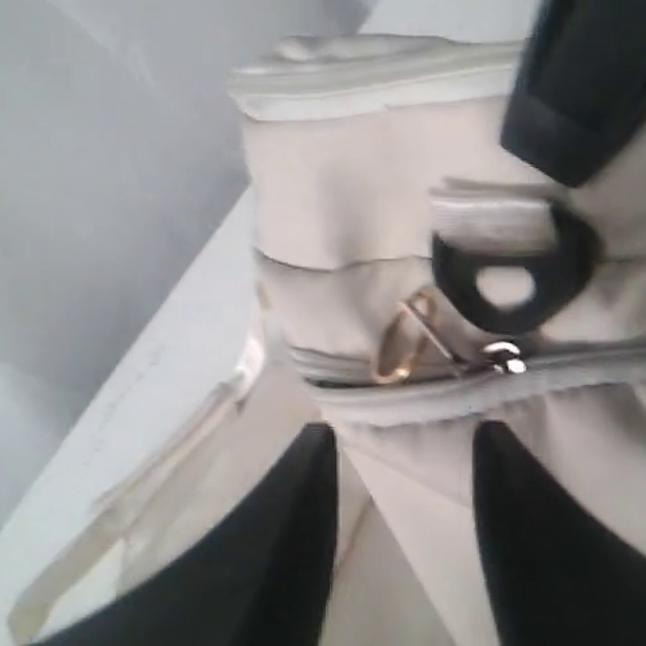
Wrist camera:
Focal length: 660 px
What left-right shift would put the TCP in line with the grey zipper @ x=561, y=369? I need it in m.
Approximately 0.038 metres right.

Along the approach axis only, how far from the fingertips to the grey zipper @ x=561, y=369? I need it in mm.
About 38 millimetres.

